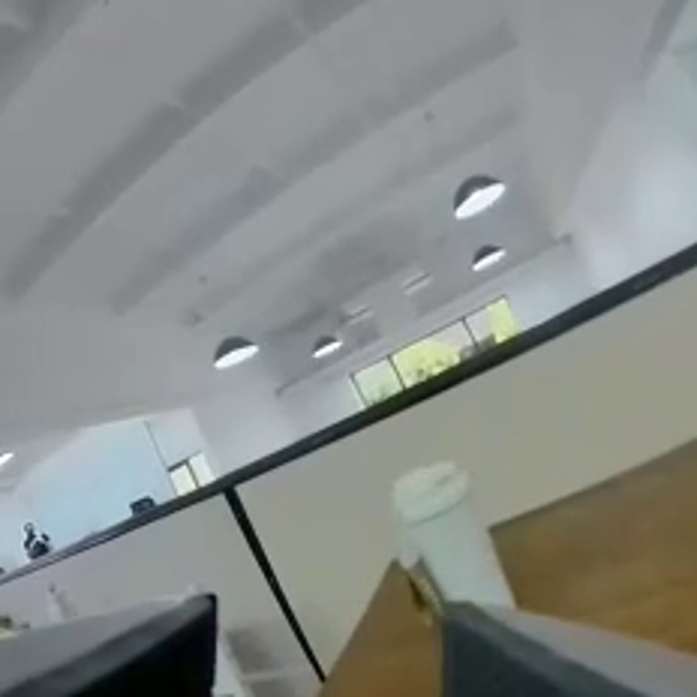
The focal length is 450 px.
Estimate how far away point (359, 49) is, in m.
3.198
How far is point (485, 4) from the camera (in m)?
3.081
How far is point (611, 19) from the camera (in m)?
2.201
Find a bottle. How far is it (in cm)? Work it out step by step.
Location: (449, 539)
Opposite edges: (402, 560), (486, 528)
Size in pixels = sqrt((486 - 402)^2 + (560 - 528)^2) = 90 px
Physical size ≈ 9.3 cm
Distance from the camera = focal length * physical size / size in pixels = 450 * 9.3 / 90 = 46.5 cm
